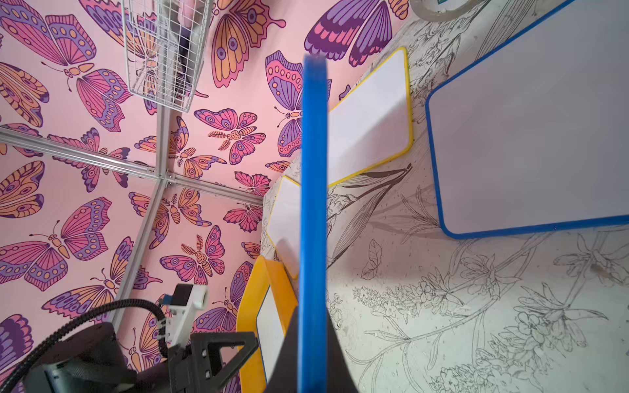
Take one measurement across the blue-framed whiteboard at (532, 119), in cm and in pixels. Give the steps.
Physical span ≈ 21.6 cm
Edge pixels: (525, 28), (542, 231)
Span in the image = √((542 − 525)² + (231 − 28)²) = 204 px
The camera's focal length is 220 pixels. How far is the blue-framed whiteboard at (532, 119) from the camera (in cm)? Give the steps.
Depth = focal length × physical span / span in the image = 220 × 21.6 / 204 = 23.3 cm
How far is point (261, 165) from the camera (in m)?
0.824
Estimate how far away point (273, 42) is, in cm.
47.6
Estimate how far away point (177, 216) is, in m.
0.812
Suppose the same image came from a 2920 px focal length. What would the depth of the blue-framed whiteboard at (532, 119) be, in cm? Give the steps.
Depth = focal length × physical span / span in the image = 2920 × 21.6 / 204 = 309.2 cm
